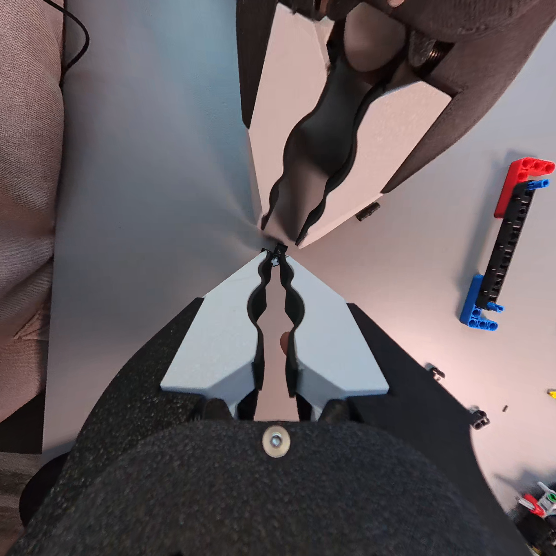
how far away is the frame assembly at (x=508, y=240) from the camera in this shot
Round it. Approximately 15cm.
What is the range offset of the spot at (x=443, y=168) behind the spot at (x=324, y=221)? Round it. About 3cm further away.
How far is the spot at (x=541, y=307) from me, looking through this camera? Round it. It's roughly 18cm from the lens.
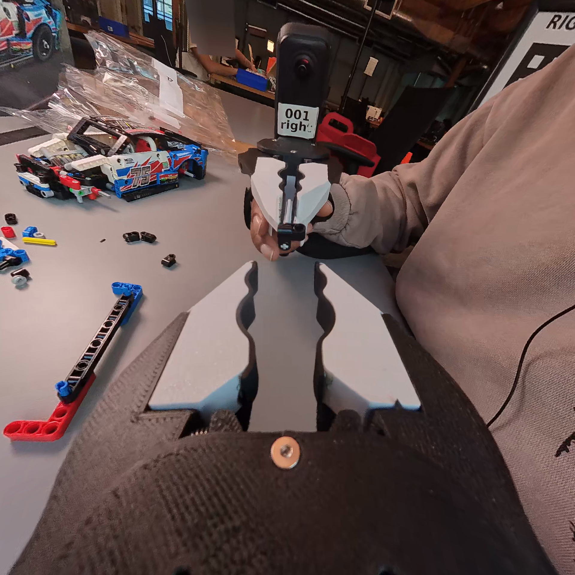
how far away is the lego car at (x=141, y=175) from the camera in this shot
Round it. Approximately 34cm.
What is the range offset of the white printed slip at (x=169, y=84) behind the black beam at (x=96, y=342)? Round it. About 30cm further away.
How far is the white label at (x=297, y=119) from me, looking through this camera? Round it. It's roughly 24cm from the lens.
